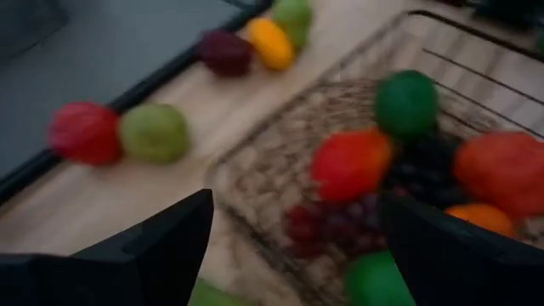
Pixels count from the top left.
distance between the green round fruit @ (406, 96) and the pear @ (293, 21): 23.7 centimeters
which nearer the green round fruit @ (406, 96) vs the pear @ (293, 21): the green round fruit
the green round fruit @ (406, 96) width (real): 6.1 centimeters
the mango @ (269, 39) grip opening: 5.2 centimeters
